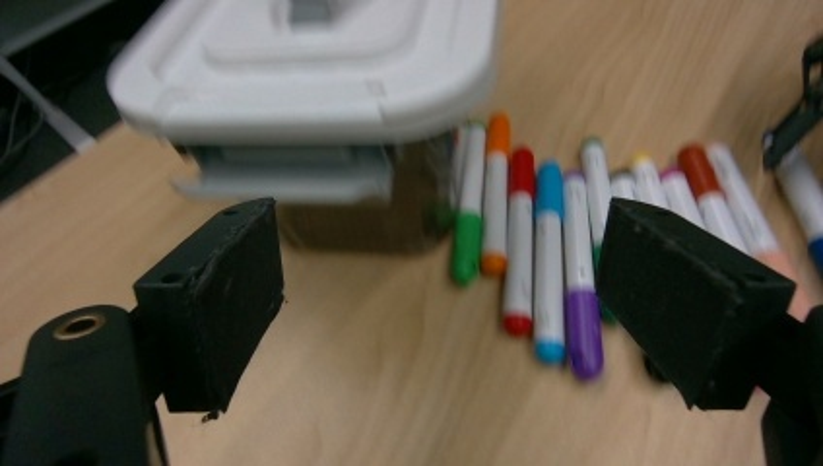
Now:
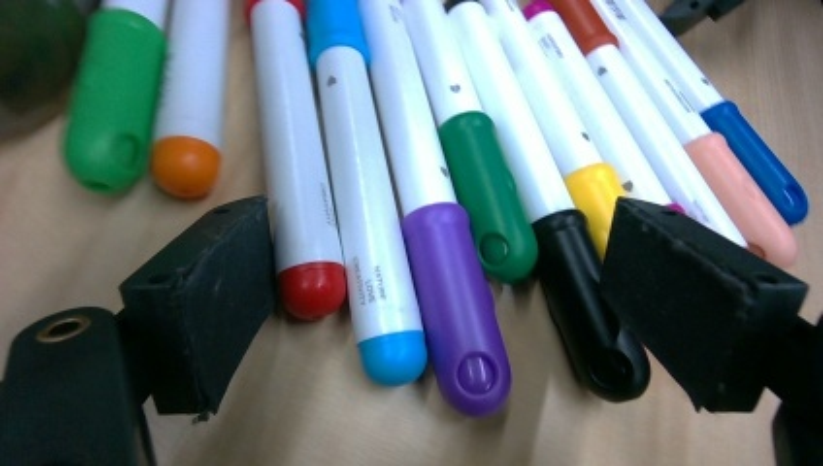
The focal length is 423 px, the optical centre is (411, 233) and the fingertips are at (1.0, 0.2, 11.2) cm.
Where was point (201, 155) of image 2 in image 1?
[499, 264]
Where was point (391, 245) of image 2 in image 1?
[556, 303]
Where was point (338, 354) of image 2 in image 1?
[527, 351]
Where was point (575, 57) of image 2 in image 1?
[690, 202]
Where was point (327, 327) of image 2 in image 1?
[524, 338]
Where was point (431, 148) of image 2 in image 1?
[586, 259]
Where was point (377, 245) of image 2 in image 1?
[550, 303]
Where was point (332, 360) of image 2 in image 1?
[525, 353]
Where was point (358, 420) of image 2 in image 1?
[535, 382]
